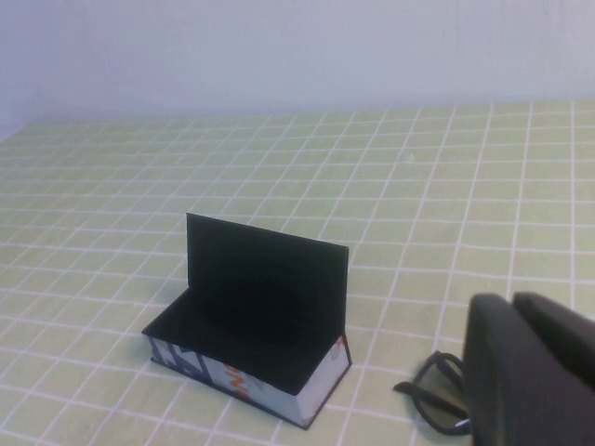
Operator: Range to the spot at pixel column 561, row 183? A rough figure will do. Answer in a sentence.
Robot: The spot at pixel column 561, row 183 sits about 596 millimeters away.
Operator: How far does the spot at pixel column 442, row 386 lie from the point of view of this shot? A rough figure will do. Tell me briefly.
Robot: Close to 424 millimeters.
Operator: How far is it from the spot at pixel column 495, row 346 over to the spot at pixel column 561, row 183? A rough figure will do. Tell me briefly.
Robot: roughly 568 millimeters
Operator: How far would I have to move to get from the spot at pixel column 410, row 265 to the spot at pixel column 442, row 386 in a straight line? A rough figure will do. Tell me briefly.
Robot: 151 millimeters
Operator: What is the distance between the spot at pixel column 40, row 177 and the spot at pixel column 217, row 205, measured point to point? A rough figure will do. Tell me briefly.
Robot: Best guess: 406 millimeters.
Operator: Compared with the spot at pixel column 495, row 346, is the spot at pixel column 40, row 177 farther from the camera?
Robot: yes
Operator: Depth check: is the spot at pixel column 333, row 274 in front of the spot at pixel column 410, row 265 from the camera's point of view?
Robot: yes
Operator: Camera distance of the spot at pixel column 217, row 205? A rough figure will do. Tell me briefly.
Robot: Looks like 743 millimeters.
